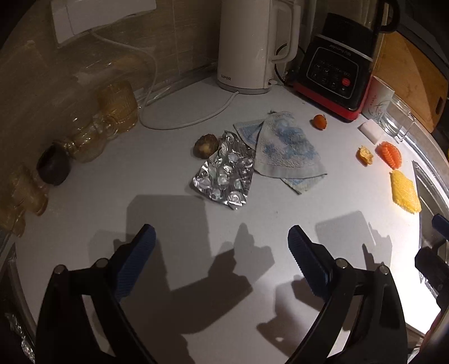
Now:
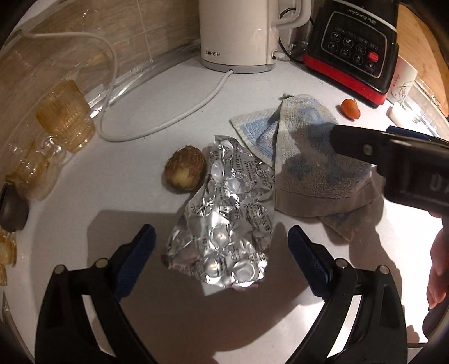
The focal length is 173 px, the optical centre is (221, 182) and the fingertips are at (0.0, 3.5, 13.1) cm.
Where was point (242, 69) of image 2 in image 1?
[246, 91]
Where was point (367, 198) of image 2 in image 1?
[317, 172]
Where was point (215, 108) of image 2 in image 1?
[224, 117]
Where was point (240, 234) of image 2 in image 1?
[234, 180]
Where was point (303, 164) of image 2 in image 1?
[272, 148]
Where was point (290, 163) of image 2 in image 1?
[264, 147]
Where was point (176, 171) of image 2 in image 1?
[202, 144]
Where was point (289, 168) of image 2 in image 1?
[264, 150]
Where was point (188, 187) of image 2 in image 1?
[208, 153]
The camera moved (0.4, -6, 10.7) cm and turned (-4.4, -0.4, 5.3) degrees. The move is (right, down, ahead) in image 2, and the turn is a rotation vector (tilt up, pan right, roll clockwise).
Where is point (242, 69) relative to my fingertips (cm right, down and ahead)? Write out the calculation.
In image 1: (246, 91)
Lens distortion: too large to triangulate
Estimated depth ≈ 24.6 cm
Right of the camera ≈ 3.7 cm
Down from the camera ≈ -19.0 cm
Offset = (right, down, depth) - fingertips = (3.7, -19.0, 24.6) - (0.0, 3.5, 13.1) = (3.7, -22.5, 11.5) cm
If I closed now, would that point be between the fingertips? no
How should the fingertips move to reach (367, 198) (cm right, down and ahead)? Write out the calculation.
In image 1: (317, 172)
Lens distortion: too large to triangulate
Estimated depth ≈ 11.9 cm
Right of the camera ≈ 13.8 cm
Down from the camera ≈ 1.5 cm
Offset = (right, down, depth) - fingertips = (13.8, 1.5, 11.9) - (0.0, 3.5, 13.1) = (13.8, -2.0, -1.2) cm
If I closed now, would that point be between the fingertips? no
